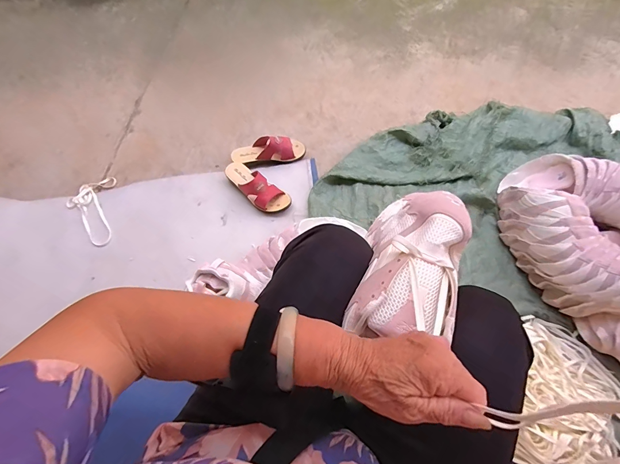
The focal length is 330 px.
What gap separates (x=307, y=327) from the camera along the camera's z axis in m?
0.277

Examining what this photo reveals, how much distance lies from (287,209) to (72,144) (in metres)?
0.796

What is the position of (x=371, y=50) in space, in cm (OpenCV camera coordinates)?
(24.1, -70.9, 130.0)

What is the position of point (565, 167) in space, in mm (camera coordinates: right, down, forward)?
(665, -168, 866)

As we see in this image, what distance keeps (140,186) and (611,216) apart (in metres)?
1.289

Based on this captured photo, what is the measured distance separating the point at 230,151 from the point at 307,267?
2.631 feet

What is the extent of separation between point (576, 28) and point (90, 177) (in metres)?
1.886

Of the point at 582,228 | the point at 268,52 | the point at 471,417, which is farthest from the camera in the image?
the point at 268,52

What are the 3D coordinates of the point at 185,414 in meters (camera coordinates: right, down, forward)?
(-0.150, 0.220, 0.401)

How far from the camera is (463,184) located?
1010mm

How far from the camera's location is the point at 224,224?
0.963 m

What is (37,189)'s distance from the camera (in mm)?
1085

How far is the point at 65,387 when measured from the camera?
194 millimetres

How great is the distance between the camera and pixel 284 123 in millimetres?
1148

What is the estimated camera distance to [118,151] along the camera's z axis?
111.2 cm

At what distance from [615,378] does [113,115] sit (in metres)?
1.648

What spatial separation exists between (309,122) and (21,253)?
39.07 inches

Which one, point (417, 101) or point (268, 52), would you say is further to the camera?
point (268, 52)

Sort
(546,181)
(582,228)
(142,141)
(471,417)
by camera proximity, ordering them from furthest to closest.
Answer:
1. (142,141)
2. (546,181)
3. (582,228)
4. (471,417)

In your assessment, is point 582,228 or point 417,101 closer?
point 582,228

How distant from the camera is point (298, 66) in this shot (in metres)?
1.256

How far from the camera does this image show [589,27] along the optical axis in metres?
1.305

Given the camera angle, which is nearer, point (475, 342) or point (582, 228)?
point (475, 342)
